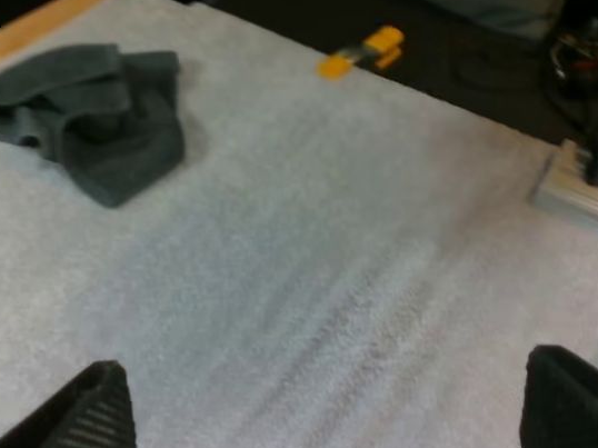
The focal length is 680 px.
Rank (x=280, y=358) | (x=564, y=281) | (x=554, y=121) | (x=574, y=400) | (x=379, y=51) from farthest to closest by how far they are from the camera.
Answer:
(x=554, y=121) > (x=379, y=51) > (x=564, y=281) > (x=280, y=358) > (x=574, y=400)

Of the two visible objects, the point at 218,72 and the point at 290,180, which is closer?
the point at 290,180

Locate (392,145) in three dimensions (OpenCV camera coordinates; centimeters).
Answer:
(8.9, -7.5, 64.5)

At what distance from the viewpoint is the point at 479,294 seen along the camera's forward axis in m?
0.526

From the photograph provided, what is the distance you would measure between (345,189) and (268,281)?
0.411ft

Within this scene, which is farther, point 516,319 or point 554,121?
point 554,121

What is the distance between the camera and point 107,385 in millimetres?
93

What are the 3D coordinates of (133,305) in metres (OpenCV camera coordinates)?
(-0.122, 0.060, 0.500)

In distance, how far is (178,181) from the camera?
593 millimetres

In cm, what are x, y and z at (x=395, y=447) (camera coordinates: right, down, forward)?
(6.2, 14.4, 43.5)

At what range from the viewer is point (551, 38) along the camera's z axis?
1.229 m

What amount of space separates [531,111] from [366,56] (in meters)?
0.409

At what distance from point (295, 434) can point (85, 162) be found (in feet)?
0.983

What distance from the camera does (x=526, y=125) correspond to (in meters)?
1.030

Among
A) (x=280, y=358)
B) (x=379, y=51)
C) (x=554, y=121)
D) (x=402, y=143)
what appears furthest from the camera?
(x=554, y=121)

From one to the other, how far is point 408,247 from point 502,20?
0.856 metres

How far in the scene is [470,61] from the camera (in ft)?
3.769

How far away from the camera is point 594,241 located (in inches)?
22.56

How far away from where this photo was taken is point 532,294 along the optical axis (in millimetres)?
529

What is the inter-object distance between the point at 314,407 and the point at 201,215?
0.197m

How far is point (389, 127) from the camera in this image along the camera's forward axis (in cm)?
66.4

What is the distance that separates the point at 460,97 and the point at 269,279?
2.170 ft
